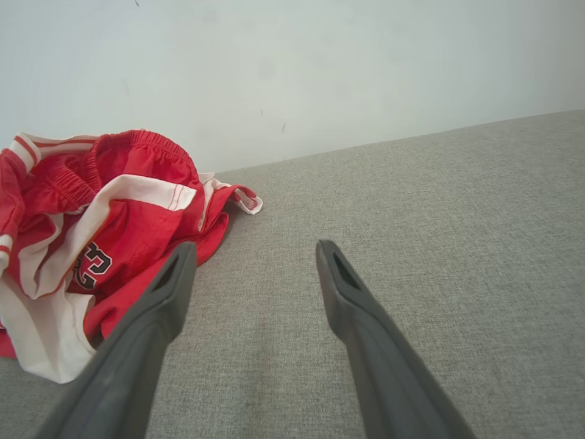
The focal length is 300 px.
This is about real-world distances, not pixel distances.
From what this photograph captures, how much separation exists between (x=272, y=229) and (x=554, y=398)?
19.1 centimetres

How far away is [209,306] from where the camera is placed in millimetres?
200

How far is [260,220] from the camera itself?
0.269 meters

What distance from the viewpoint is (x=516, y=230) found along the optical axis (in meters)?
0.207

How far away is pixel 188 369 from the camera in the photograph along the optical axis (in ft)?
0.550

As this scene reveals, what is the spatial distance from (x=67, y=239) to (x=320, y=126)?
42.2 cm

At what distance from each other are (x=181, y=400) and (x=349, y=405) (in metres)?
0.088

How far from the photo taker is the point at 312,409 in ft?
0.470

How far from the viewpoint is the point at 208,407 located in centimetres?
15.1

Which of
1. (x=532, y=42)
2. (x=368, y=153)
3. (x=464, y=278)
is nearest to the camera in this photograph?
(x=464, y=278)

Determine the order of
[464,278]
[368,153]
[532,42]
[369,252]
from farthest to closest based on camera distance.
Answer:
1. [532,42]
2. [368,153]
3. [369,252]
4. [464,278]

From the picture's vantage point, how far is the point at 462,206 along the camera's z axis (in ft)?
0.774

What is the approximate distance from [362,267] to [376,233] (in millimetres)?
36

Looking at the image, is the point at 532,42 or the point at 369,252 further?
the point at 532,42

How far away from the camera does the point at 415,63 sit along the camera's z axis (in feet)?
1.498

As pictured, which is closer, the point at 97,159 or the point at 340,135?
the point at 97,159

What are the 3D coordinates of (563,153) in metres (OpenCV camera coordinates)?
(0.241, -0.059, 0.276)

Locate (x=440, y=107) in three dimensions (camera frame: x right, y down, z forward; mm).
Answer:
(236, -178, 491)

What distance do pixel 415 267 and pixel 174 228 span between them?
0.540ft

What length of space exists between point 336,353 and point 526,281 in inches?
4.50

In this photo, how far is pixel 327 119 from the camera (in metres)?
0.509

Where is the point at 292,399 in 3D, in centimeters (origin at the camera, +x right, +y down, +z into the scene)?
(0.0, 8.9, 14.8)

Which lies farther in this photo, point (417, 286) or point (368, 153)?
point (368, 153)
